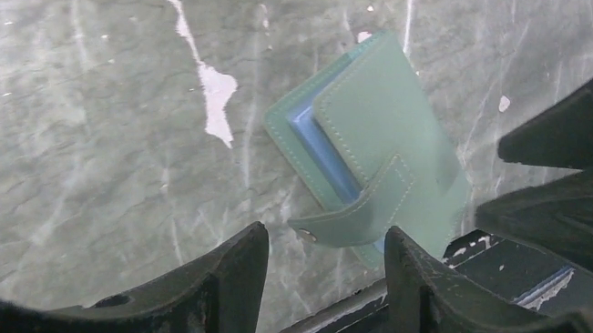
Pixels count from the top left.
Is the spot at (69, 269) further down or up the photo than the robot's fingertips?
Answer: Down.
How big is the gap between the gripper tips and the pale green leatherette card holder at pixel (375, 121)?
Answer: Roughly 0.059m.
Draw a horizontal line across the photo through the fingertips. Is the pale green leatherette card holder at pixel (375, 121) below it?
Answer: No.
